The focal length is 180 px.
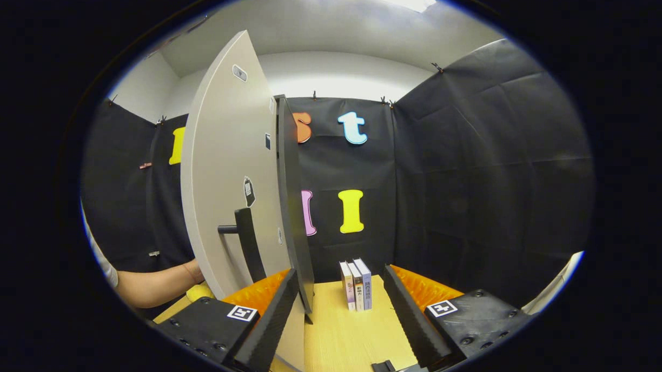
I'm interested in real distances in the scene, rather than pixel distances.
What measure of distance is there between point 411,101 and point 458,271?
108.3 cm

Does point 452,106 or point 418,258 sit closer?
point 452,106

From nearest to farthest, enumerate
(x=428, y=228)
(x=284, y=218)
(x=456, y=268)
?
(x=284, y=218), (x=456, y=268), (x=428, y=228)

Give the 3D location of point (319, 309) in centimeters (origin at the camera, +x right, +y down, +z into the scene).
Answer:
(-5.9, 62.1, 59.2)

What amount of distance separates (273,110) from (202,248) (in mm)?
442

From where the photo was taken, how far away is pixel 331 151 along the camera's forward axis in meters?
1.061

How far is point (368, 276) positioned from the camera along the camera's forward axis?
54.3cm

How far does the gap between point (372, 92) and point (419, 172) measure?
2.851 feet

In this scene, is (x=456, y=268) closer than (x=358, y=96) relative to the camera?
Yes

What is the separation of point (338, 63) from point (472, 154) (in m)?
1.378

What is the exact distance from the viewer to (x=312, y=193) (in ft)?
3.387

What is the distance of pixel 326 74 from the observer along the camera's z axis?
1145 mm

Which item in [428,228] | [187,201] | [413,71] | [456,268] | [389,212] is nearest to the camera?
[187,201]

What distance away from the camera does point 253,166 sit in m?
0.279

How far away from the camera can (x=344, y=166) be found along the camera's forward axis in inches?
42.12

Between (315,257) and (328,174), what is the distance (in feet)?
1.983

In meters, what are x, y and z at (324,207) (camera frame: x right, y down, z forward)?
(-0.041, 0.150, 1.040)

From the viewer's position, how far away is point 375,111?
114.5cm

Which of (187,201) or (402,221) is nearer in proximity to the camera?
(187,201)

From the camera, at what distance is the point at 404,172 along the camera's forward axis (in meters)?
1.021

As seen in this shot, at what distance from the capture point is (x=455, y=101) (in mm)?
535

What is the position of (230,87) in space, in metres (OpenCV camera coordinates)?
(-0.132, -0.146, 0.164)

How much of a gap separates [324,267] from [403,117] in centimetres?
123.2
